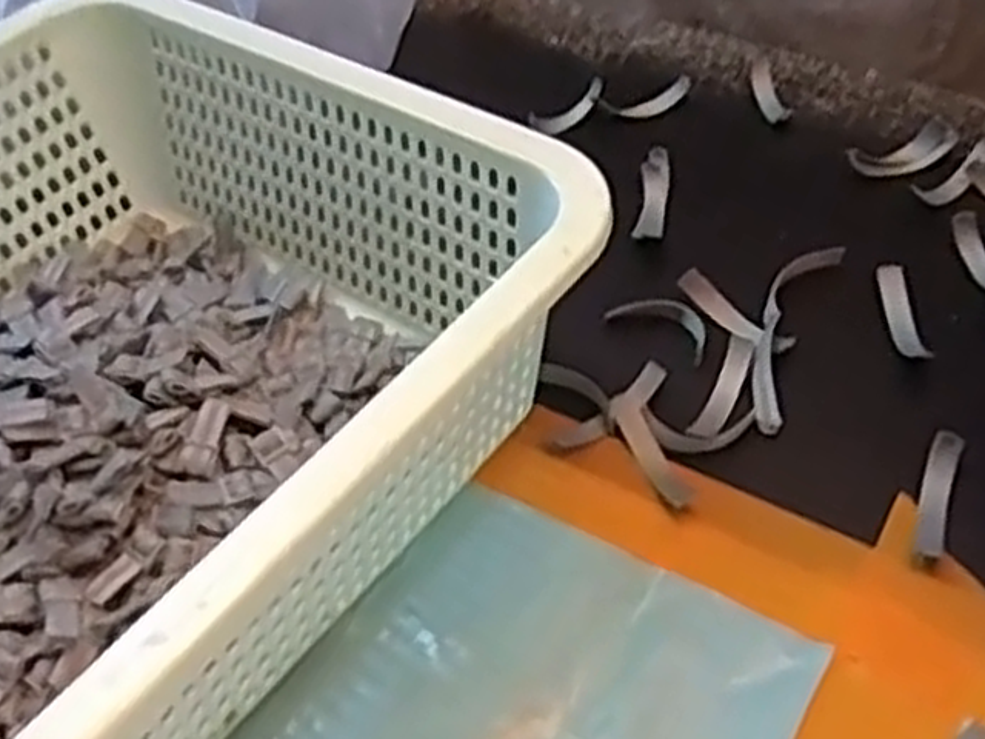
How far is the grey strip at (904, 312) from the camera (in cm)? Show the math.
Edges: (883, 264), (916, 359)
Actual span ~ 3.8 cm
Span in the image = sqrt((916 - 883)**2 + (359 - 264)**2) = 101 px
Focal length ~ 1160 px
Depth = focal length * actual span / span in the image = 1160 * 3.8 / 101 = 43.6 cm
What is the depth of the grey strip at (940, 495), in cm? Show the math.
Edges: (948, 430), (924, 561)
Actual span ~ 4.4 cm
Span in the image = sqrt((948 - 924)**2 + (561 - 430)**2) = 133 px
Depth = focal length * actual span / span in the image = 1160 * 4.4 / 133 = 38.4 cm
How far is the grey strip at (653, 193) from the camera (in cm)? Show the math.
Edges: (659, 146), (647, 239)
Actual span ~ 4.1 cm
Span in the image = sqrt((659 - 647)**2 + (239 - 146)**2) = 94 px
Depth = focal length * actual span / span in the image = 1160 * 4.1 / 94 = 50.6 cm
